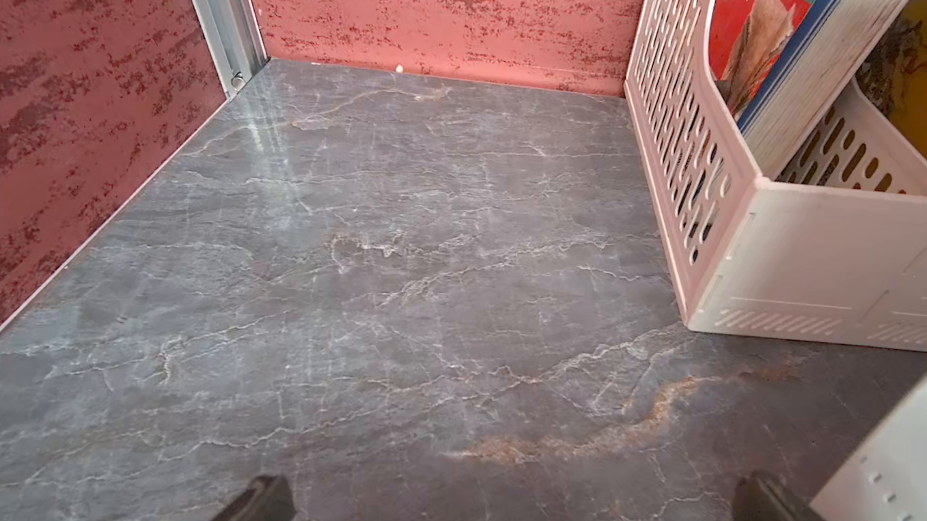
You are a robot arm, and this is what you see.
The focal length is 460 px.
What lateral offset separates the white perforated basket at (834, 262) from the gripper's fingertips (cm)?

Right: 14.2cm

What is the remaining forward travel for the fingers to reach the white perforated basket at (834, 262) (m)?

0.113m

